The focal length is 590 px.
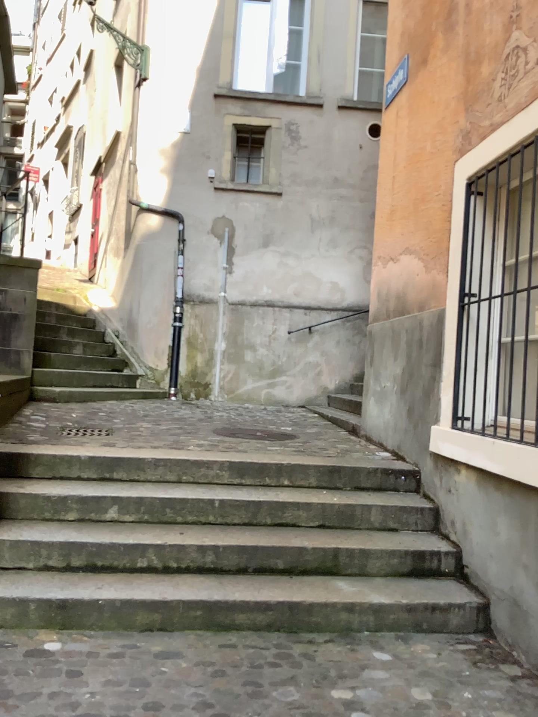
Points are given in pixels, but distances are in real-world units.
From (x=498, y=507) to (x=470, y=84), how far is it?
7.70 ft

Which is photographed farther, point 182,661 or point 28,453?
point 28,453

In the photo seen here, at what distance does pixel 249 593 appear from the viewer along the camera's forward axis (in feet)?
9.10

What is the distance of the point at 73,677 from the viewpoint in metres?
2.19

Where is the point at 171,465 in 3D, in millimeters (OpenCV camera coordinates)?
(-617, 675, 3689)

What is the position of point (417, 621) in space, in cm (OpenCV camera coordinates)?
(69, 125, 280)

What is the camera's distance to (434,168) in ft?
12.6

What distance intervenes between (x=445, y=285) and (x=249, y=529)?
182 cm

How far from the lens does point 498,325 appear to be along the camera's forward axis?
10.3ft

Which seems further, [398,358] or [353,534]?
[398,358]

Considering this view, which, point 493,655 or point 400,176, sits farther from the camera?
point 400,176

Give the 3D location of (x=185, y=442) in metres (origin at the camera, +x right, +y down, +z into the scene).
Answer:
(-0.58, 0.59, 4.05)

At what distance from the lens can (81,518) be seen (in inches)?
124

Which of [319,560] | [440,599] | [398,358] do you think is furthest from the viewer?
[398,358]

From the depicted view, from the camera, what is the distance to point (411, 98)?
14.3 feet

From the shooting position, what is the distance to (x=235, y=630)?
2.60 meters

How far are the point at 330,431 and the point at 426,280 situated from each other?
142cm

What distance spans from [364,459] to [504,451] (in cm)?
133

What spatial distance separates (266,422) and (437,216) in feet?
6.77

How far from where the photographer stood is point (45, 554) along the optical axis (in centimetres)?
287

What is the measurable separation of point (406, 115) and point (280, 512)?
309 cm

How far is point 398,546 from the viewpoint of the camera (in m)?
3.14

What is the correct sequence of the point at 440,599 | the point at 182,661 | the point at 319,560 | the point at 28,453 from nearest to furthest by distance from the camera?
the point at 182,661
the point at 440,599
the point at 319,560
the point at 28,453
